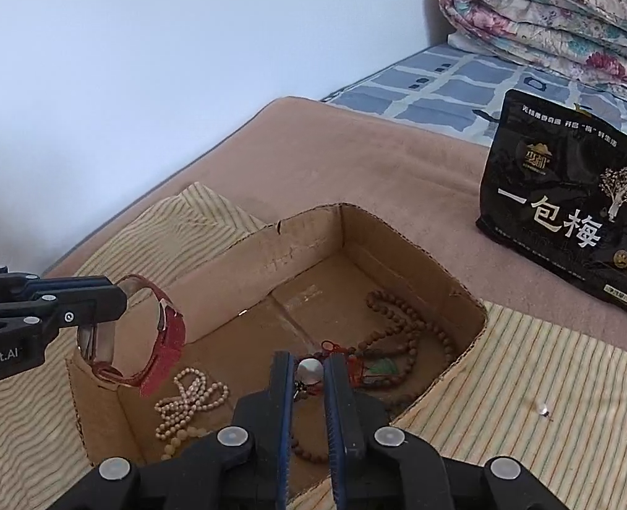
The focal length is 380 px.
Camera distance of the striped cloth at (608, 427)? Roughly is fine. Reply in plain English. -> Roughly 20 centimetres.
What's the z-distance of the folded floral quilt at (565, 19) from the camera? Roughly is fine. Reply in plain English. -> The camera is 69 centimetres from the folded floral quilt at (565, 19).
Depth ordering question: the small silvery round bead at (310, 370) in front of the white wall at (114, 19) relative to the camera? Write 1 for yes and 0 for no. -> 1
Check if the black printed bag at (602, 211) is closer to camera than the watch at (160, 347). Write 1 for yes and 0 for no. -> 0
